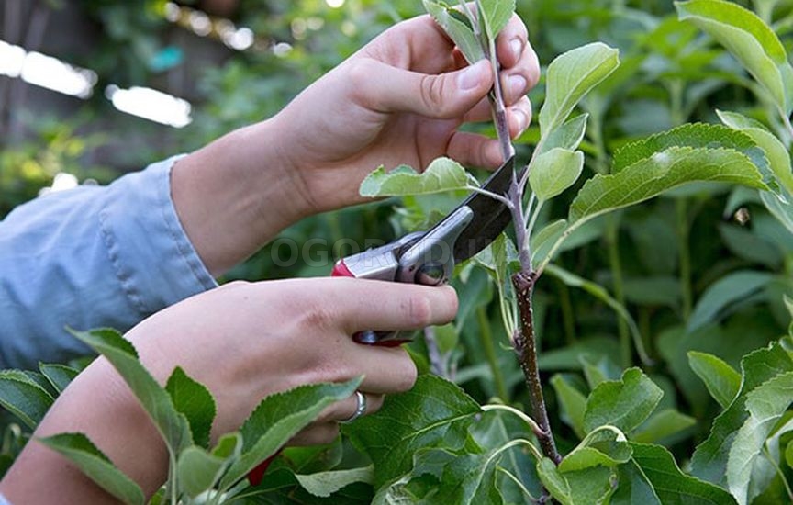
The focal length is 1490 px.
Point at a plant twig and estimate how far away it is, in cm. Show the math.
Position in the image: (530, 361)
Edge pixels: (518, 273), (556, 464)
Apparent size = √((556 − 518)² + (464 − 273)²) = 195 px
Real size ≈ 9.9 cm
Distance = focal length × real size / apparent size = 1490 × 9.9 / 195 = 75.6 cm
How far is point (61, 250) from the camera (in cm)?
109.1
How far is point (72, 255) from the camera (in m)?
1.09
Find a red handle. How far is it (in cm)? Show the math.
Position in the image: (356, 337)
Edge pixels: (257, 484), (354, 274)
Apparent size = √((354 − 257)² + (484 − 274)²) = 231 px
Real size ≈ 11.9 cm
Distance = focal length × real size / apparent size = 1490 × 11.9 / 231 = 76.8 cm
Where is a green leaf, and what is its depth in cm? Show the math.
Position in the image: (662, 178)
Edge pixels: (574, 200), (748, 158)
Apparent size = √((748 − 574)² + (200 − 158)²) = 179 px
Real size ≈ 8.9 cm
Distance = focal length × real size / apparent size = 1490 × 8.9 / 179 = 74.1 cm
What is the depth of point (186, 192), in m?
1.07
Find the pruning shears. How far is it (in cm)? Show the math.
Position in the image: (427, 255)
Edge pixels: (248, 476), (512, 170)
Apparent size = √((512 − 248)² + (476 − 170)²) = 404 px
Real size ≈ 20.9 cm
Distance = focal length × real size / apparent size = 1490 × 20.9 / 404 = 77.1 cm
